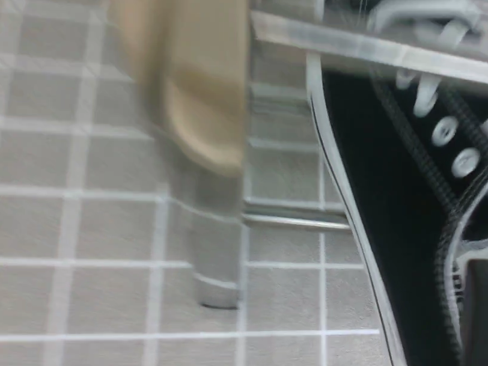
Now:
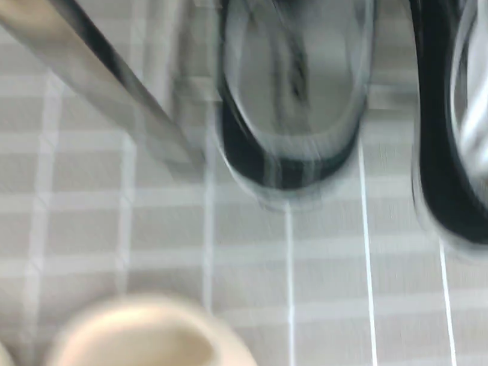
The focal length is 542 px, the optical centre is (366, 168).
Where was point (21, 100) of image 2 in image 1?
[43, 211]
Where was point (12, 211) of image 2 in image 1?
[17, 341]
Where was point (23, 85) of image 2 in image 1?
[46, 195]
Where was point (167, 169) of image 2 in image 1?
[198, 300]
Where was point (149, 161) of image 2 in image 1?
[179, 289]
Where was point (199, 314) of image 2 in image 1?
out of view
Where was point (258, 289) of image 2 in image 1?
out of view
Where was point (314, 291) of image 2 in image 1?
out of view
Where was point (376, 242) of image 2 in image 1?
out of view
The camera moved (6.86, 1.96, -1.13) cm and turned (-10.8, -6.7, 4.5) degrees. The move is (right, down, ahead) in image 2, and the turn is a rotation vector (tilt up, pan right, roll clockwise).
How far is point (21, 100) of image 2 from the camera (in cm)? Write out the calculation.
Match in image 1: (43, 211)
Lens distortion: small
Without the rotation = (43, 211) rotated by (10.8, 6.7, -4.5) degrees = (124, 130)
Parallax in x = 124 - 21 = 103 px
Pixels from centre = 124 - 366 = -242 px
Depth = (focal length * move right - pixels from centre * move ahead) / parallax = (542 * 6.86 - (-242) * (-1.13)) / 103 = (3718.12 - 273.46) / 103 = 3444.66 / 103 = 33.4 cm
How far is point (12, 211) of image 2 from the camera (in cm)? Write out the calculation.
Match in image 1: (17, 341)
Lens distortion: small
Without the rotation = (17, 341) rotated by (10.8, 6.7, -4.5) degrees = (122, 248)
Parallax in x = 122 - 12 = 110 px
Pixels from centre = 122 - 366 = -244 px
Depth = (focal length * move right - pixels from centre * move ahead) / parallax = (542 * 6.86 - (-244) * (-1.13)) / 110 = (3718.12 - 275.72) / 110 = 3442.4 / 110 = 31.3 cm
